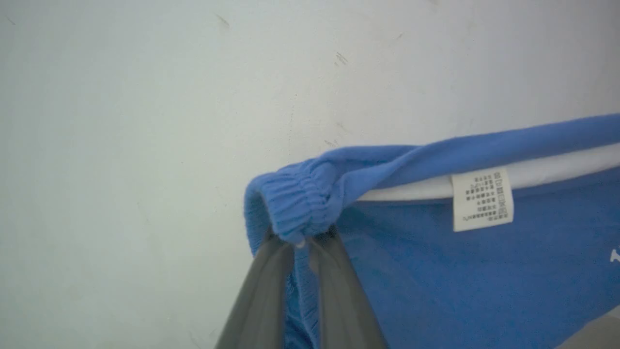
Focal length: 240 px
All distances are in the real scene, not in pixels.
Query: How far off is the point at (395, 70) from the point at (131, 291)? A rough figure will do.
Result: 49 cm
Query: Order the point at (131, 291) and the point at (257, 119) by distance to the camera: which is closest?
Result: the point at (257, 119)
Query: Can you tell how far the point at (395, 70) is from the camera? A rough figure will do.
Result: 29 cm
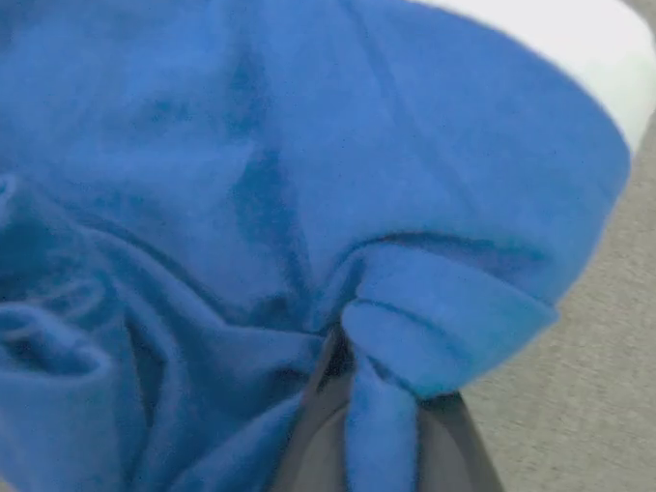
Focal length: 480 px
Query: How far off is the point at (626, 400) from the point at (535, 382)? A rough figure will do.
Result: 4 cm
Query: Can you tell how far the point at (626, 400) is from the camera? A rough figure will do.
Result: 16 cm
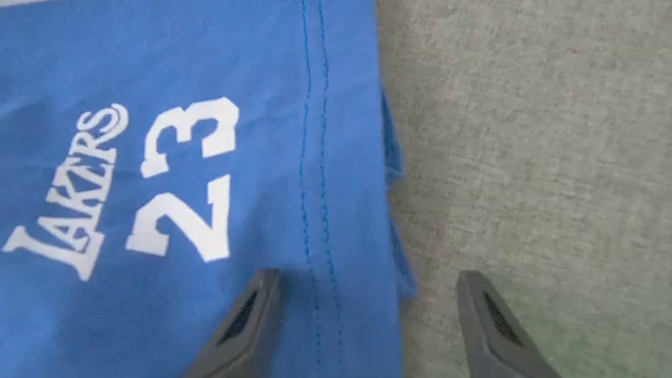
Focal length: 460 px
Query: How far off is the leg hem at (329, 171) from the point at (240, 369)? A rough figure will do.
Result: 5 cm
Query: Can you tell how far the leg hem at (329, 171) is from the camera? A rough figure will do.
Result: 12 cm
